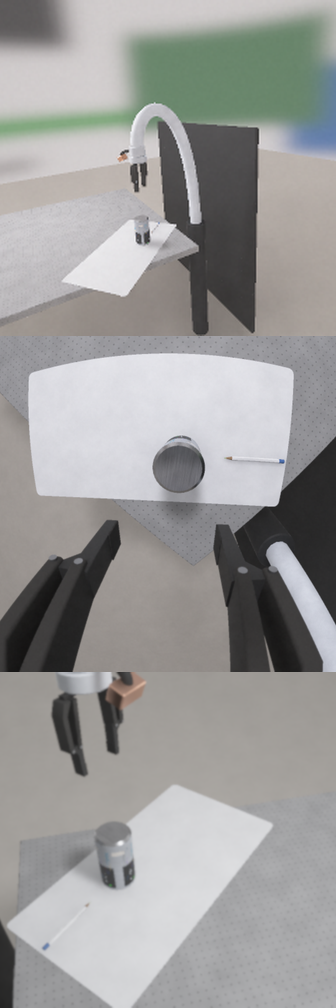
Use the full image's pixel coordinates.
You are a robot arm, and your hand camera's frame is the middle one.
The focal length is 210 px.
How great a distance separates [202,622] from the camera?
57.58 inches

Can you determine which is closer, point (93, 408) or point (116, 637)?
point (93, 408)

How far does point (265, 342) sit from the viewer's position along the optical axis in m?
0.278

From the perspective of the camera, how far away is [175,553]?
1.226 meters

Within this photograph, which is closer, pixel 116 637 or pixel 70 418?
pixel 70 418

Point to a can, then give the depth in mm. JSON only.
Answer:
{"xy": [179, 465], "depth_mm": 258}

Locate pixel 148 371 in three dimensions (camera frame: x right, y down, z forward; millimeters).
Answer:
(-36, -228, 321)

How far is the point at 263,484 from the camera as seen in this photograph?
0.380 metres

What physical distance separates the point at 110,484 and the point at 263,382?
34.6 cm

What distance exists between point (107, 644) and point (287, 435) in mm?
2210

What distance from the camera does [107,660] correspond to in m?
1.908

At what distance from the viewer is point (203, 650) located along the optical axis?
1643 mm

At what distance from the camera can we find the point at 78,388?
0.338 metres

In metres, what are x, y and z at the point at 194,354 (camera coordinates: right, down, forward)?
(0.042, -0.256, 0.302)

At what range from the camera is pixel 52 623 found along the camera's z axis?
0.059m

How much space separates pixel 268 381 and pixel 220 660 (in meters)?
2.319

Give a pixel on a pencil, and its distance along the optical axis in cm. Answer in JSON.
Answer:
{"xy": [256, 459], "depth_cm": 35.6}

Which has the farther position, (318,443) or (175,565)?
(175,565)

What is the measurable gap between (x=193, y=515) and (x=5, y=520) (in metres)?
1.528
